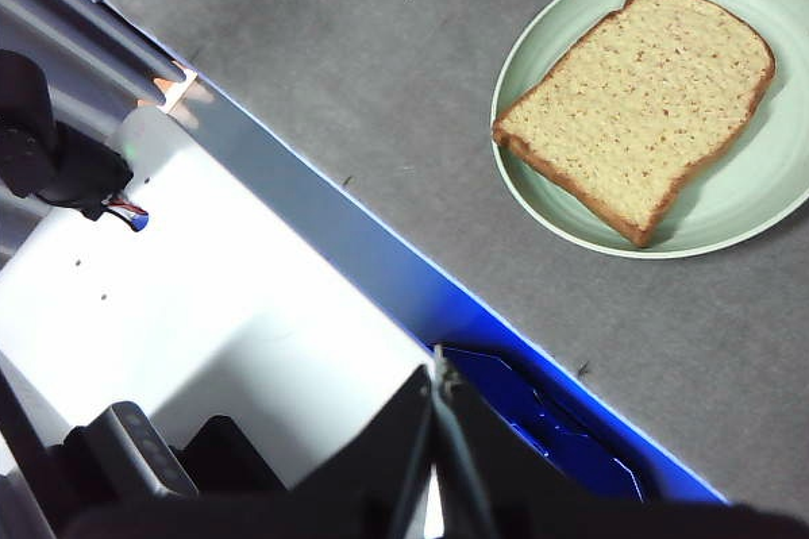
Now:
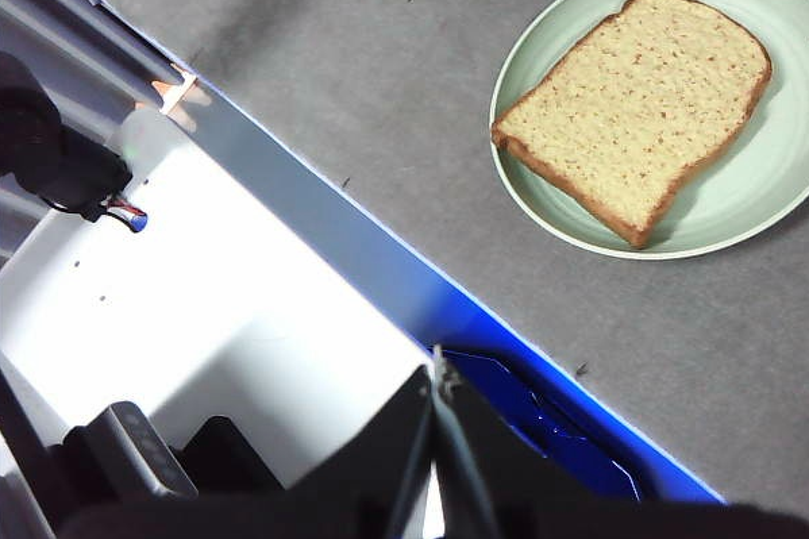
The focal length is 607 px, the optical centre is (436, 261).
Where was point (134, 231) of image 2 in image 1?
[135, 230]
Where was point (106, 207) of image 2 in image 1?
[107, 206]
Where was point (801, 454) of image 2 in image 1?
[804, 454]
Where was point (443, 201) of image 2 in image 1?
[444, 200]
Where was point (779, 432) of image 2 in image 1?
[782, 432]
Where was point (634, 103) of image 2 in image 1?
[636, 101]
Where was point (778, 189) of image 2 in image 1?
[781, 188]
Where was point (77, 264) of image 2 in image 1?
[78, 263]
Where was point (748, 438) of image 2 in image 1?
[751, 438]
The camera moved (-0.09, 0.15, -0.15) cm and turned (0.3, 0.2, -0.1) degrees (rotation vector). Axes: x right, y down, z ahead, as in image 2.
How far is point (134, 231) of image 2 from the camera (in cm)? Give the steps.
In image 1: (135, 230)
Lens distortion: small
Corrected for the turn = (135, 230) rotated by (-0.3, -0.2, 0.1) degrees = (132, 233)
Disparity in x = 132 - 134 = -2 px, too small to triangulate
Estimated depth ≈ 50.7 cm
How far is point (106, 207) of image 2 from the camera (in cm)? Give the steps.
In image 1: (107, 206)
Lens distortion: small
Corrected for the turn = (107, 206) rotated by (-0.3, -0.2, 0.1) degrees = (105, 209)
Disparity in y = 209 - 207 = 2 px, too small to triangulate
Estimated depth ≈ 51.3 cm
